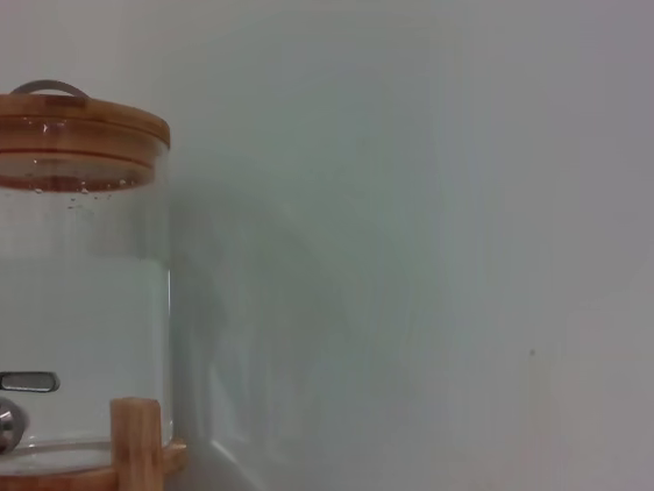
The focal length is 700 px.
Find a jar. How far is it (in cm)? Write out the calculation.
Position in the image: (50, 227)
Edges: (49, 94), (52, 471)
Size in pixels = √((52 − 49)² + (471 − 94)²) = 377 px
True size ≈ 21.7 cm
Distance = focal length × true size / size in pixels = 700 × 21.7 / 377 = 40.3 cm
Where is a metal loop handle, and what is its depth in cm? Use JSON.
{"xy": [42, 84], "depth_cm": 64.3}
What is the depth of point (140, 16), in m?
0.592
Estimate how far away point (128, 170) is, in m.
0.444
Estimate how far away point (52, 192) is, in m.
0.421
